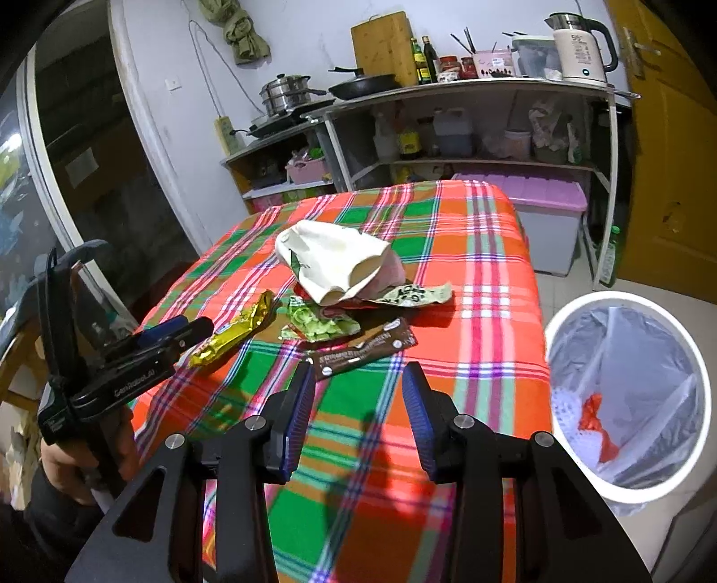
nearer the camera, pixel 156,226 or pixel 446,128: Pixel 446,128.
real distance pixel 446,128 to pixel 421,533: 1.225 metres.
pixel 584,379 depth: 0.278 metres.
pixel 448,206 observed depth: 0.376 metres.
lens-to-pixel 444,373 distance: 0.187 metres.
